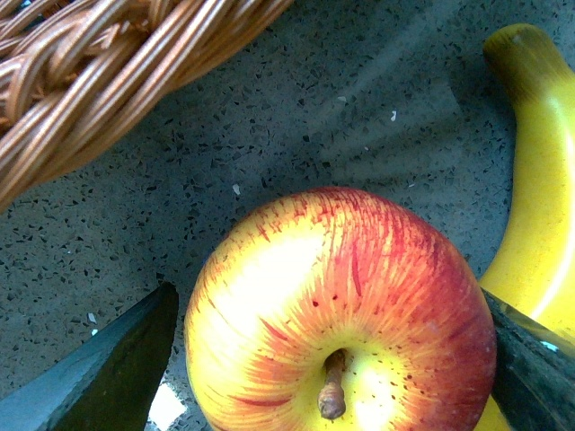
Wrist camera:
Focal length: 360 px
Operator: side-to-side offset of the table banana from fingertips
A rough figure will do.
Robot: 67 mm right
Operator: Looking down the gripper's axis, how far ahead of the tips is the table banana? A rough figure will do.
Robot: Approx. 10 mm
